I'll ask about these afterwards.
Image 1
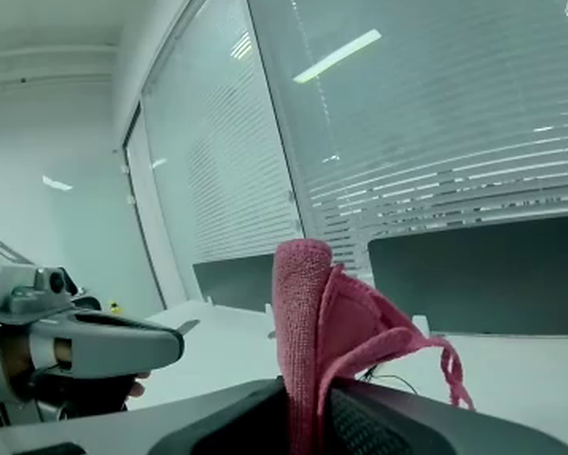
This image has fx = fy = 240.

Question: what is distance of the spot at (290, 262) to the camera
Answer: ~11.2 centimeters.

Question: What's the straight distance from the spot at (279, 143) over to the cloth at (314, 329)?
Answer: ~72.4 centimeters.

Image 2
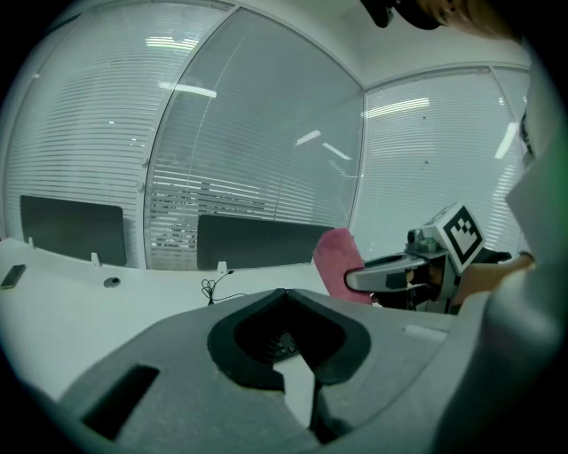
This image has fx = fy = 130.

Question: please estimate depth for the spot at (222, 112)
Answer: ~44.1 centimeters.

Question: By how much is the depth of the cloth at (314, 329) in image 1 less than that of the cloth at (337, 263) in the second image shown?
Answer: 7.5 centimeters.

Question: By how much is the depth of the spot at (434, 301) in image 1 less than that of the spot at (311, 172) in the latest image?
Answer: 27.8 centimeters.

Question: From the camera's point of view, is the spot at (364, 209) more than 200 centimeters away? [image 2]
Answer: No.

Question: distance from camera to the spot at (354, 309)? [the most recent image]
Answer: ~6.7 centimeters.

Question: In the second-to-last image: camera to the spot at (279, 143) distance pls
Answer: ~75.1 centimeters.

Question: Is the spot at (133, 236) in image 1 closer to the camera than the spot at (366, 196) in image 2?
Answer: No.

